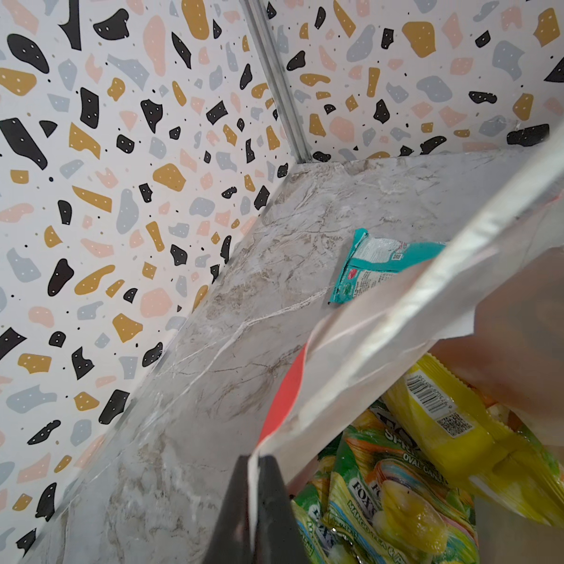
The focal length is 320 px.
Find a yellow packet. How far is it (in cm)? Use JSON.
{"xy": [487, 453], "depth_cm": 20.5}
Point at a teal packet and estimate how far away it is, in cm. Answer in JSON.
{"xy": [377, 257], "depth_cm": 46.2}
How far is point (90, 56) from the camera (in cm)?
41.3
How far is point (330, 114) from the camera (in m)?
0.670
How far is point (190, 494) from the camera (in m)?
0.391
